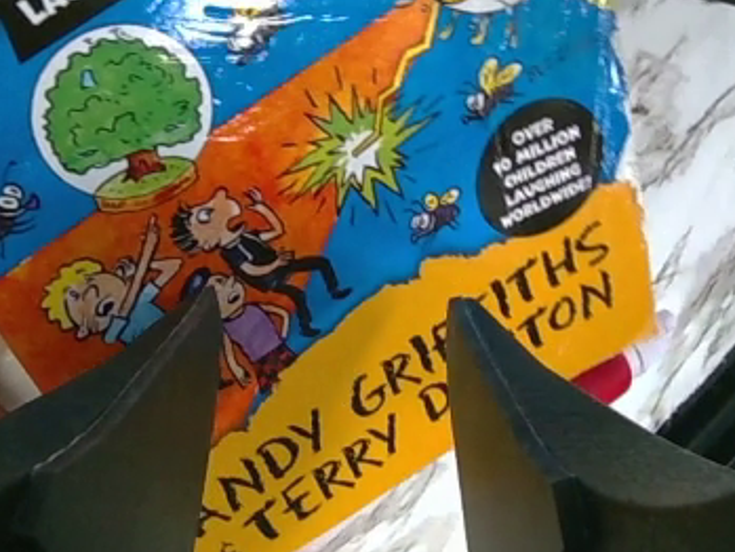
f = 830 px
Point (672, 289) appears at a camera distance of 26.3 cm.
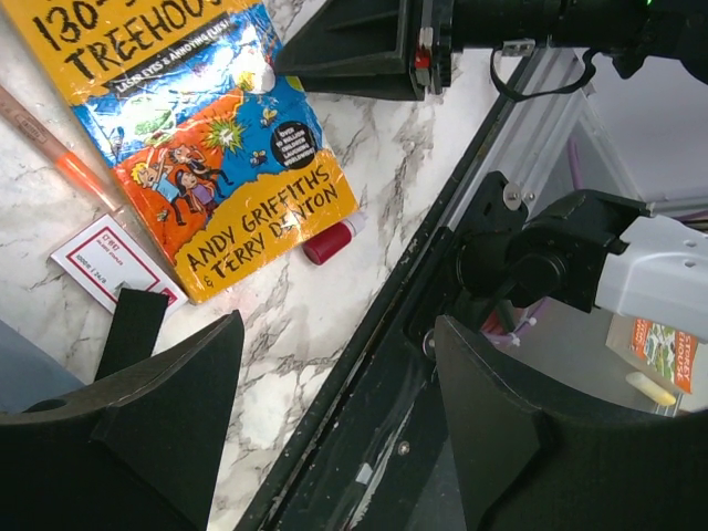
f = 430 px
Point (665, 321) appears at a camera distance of 27.8 cm.
